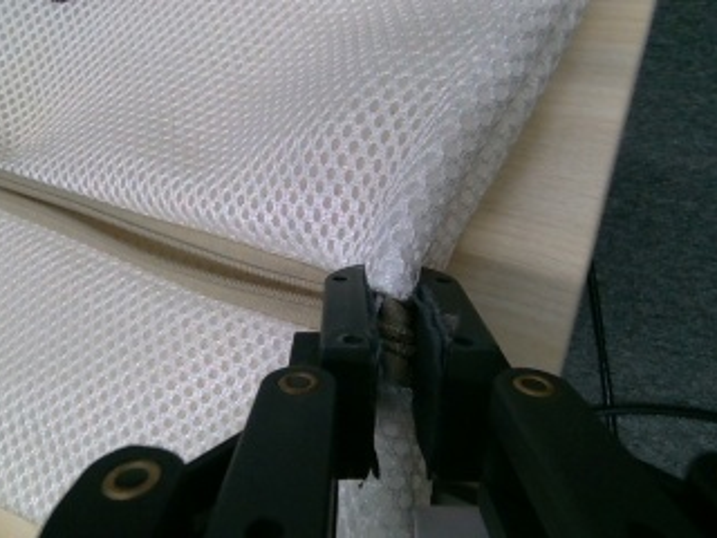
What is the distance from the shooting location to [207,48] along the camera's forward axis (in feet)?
0.50

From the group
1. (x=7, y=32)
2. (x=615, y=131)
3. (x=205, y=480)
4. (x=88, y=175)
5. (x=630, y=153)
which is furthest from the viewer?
(x=630, y=153)

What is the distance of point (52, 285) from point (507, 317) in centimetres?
13.9

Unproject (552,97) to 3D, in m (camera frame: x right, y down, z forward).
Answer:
(0.049, -0.044, 0.126)

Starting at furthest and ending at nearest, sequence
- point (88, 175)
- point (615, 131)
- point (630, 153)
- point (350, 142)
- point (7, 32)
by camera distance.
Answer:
point (630, 153) → point (7, 32) → point (88, 175) → point (615, 131) → point (350, 142)

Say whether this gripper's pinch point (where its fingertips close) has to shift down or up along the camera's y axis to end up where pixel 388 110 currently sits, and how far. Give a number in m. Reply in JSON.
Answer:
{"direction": "up", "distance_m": 0.039}

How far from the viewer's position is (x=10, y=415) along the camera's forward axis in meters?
0.14

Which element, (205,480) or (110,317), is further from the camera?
(110,317)

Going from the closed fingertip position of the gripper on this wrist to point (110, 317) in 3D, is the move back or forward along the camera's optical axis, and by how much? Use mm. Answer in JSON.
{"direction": "forward", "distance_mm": 23}

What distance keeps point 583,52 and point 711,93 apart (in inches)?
29.02

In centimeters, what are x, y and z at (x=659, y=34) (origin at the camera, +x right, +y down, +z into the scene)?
(43.9, -34.3, 72.6)

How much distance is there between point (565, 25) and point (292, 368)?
0.352 feet

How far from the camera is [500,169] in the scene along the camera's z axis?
0.411 ft

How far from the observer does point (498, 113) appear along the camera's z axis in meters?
0.10

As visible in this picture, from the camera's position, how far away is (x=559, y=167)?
12.4 cm

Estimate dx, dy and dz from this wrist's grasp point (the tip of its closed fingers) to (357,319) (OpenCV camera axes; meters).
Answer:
(-0.004, 0.002, -0.032)

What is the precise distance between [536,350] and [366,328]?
5.9 cm

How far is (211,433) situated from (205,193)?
5.8 cm

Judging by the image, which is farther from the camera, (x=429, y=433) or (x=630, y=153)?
(x=630, y=153)

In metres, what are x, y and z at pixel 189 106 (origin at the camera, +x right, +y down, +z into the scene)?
(-0.052, -0.050, 0.148)

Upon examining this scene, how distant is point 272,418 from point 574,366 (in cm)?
71.8

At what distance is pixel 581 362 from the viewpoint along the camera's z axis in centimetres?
69.3

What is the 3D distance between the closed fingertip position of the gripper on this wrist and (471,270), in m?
0.03

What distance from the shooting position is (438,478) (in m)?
0.08

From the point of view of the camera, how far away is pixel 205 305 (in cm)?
12.4

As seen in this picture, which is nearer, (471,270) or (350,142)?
(350,142)

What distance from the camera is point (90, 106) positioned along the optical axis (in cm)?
16.4
